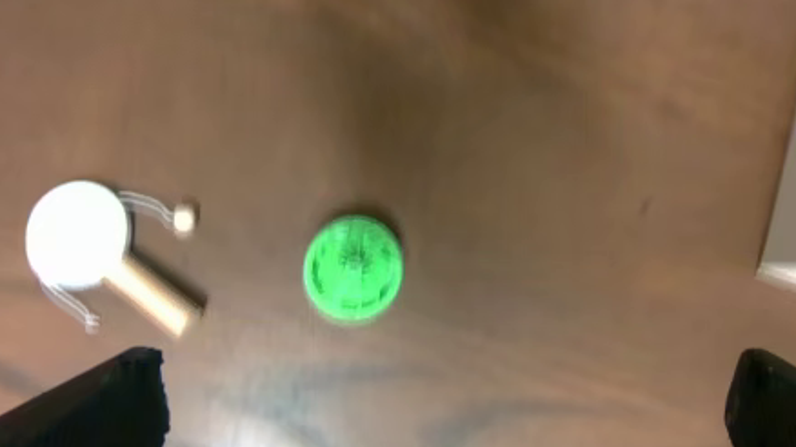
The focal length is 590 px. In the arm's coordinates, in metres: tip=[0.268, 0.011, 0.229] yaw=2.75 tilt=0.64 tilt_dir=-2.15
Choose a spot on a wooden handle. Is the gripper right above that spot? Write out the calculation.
Wooden handle: at (133, 280)
Going straight down, the gripper lands at: (375, 308)
Error right in the picture: about -0.125 m
Error up in the picture: about 0.012 m
Picture right, in the arm's axes = (cos(yaw), sin(yaw)) = (cos(2.75), sin(2.75)) = (-0.924, 0.382)
Picture up, in the arm's axes = (-sin(yaw), cos(yaw)) = (-0.382, -0.924)
Move = error right * picture right + error up * picture up = -0.125 * (-0.924, 0.382) + 0.012 * (-0.382, -0.924) = (0.111, -0.059) m
Target = tip + move = (0.268, 0.011) + (0.111, -0.059) = (0.379, -0.048) m
Length of the move = sqrt(0.111^2 + (-0.059)^2) = 0.126 m
Lined up (within 0.02 m)? 0.126 >= 0.02, so no
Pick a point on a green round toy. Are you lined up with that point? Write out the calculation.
Green round toy: at (351, 273)
Going straight down, the gripper lands at: (375, 308)
Error right in the picture: about -0.013 m
Error up in the picture: about 0.018 m
Picture right, in the arm's axes = (cos(yaw), sin(yaw)) = (cos(2.75), sin(2.75)) = (-0.924, 0.382)
Picture up, in the arm's axes = (-sin(yaw), cos(yaw)) = (-0.382, -0.924)
Move = error right * picture right + error up * picture up = -0.013 * (-0.924, 0.382) + 0.018 * (-0.382, -0.924) = (0.005, -0.022) m
Target = tip + move = (0.268, 0.011) + (0.005, -0.022) = (0.273, -0.011) m
Length of the move = sqrt(0.005^2 + (-0.022)^2) = 0.023 m
Lined up (within 0.02 m)? 0.023 >= 0.02, so no
